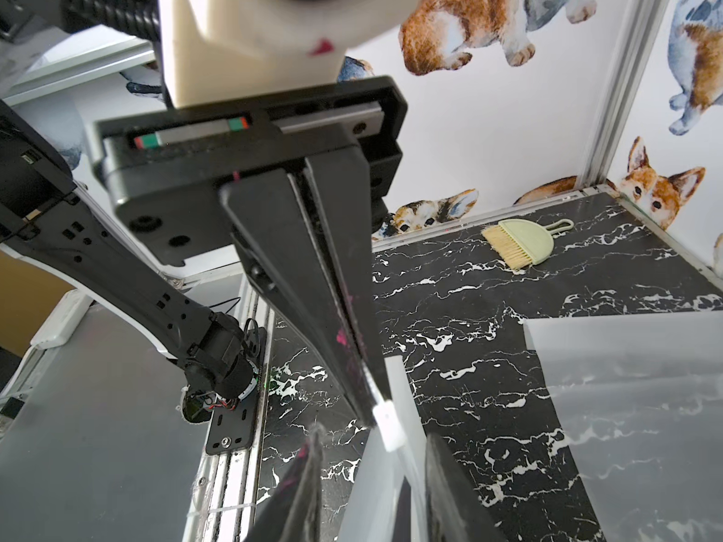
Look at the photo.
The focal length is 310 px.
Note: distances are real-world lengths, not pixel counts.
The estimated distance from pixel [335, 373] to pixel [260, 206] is 5.1 centimetres.
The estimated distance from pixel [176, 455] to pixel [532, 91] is 81.8 centimetres.
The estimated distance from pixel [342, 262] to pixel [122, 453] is 61.5 centimetres.
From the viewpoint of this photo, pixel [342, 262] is 9.6 centimetres away.
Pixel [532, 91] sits 54.7 centimetres from the camera.
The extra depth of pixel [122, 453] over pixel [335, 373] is 40.9 centimetres.
